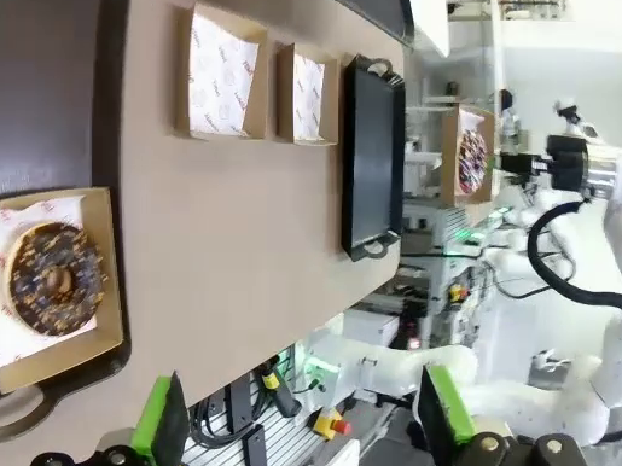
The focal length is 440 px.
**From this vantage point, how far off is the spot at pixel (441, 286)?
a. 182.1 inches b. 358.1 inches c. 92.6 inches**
c. 92.6 inches

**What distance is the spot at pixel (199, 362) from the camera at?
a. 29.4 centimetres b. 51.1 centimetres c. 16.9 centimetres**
b. 51.1 centimetres

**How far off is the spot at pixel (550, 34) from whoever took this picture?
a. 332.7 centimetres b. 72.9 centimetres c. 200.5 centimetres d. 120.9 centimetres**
a. 332.7 centimetres

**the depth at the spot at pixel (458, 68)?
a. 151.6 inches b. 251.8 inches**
a. 151.6 inches

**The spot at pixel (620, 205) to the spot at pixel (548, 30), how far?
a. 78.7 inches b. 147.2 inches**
b. 147.2 inches

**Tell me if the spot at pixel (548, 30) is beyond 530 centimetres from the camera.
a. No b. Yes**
a. No

